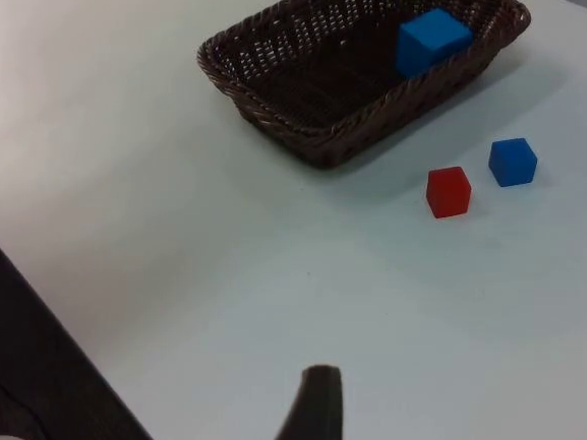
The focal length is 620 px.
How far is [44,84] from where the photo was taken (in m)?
0.697

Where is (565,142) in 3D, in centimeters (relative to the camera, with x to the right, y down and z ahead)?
(25.3, -7.2, 58.1)

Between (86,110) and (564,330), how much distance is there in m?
0.504

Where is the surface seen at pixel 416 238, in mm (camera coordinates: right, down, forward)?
(102, 15, 512)

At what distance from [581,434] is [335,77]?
16.25 inches

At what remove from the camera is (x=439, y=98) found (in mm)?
608

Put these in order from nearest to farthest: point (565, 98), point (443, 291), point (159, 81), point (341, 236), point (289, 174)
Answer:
1. point (443, 291)
2. point (341, 236)
3. point (289, 174)
4. point (565, 98)
5. point (159, 81)

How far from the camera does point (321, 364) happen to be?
0.437m

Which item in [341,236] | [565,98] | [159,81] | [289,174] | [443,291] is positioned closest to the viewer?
[443,291]

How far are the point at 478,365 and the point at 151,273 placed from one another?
26.2cm

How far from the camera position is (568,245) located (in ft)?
1.631

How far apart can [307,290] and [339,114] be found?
207mm

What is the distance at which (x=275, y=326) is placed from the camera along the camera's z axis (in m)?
0.461

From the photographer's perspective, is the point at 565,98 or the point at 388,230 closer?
the point at 388,230

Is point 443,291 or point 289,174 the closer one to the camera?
point 443,291

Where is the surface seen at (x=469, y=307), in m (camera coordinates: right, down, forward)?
(0.132, 0.066, 0.462)

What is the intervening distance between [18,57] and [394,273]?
1.720ft

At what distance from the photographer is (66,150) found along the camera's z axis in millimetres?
618

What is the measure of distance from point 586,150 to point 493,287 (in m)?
0.190

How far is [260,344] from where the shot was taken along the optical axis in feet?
1.481

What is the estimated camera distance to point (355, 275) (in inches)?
19.26

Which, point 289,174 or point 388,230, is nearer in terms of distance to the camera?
point 388,230

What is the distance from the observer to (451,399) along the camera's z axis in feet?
1.353
